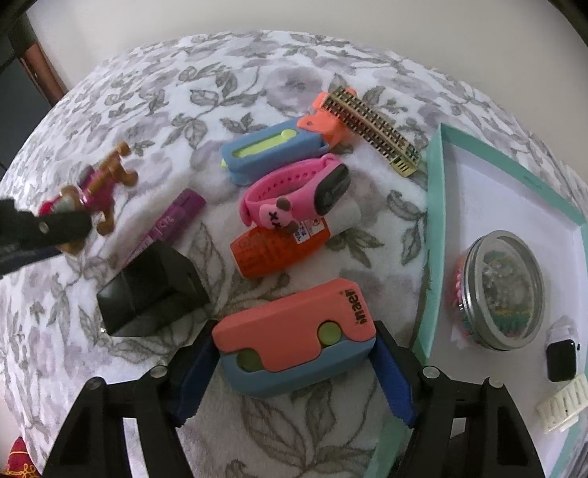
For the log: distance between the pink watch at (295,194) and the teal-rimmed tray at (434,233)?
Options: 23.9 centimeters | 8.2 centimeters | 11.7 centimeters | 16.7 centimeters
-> 8.2 centimeters
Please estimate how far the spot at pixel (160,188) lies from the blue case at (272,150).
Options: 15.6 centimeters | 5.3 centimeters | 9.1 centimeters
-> 9.1 centimeters
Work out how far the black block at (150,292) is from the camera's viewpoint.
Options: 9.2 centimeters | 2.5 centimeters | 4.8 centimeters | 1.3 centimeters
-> 9.2 centimeters
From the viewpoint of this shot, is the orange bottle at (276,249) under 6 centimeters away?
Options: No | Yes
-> No
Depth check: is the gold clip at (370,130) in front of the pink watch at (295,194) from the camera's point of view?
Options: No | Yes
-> No
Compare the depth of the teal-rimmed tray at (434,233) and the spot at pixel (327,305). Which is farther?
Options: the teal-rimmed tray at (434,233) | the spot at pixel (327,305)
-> the teal-rimmed tray at (434,233)
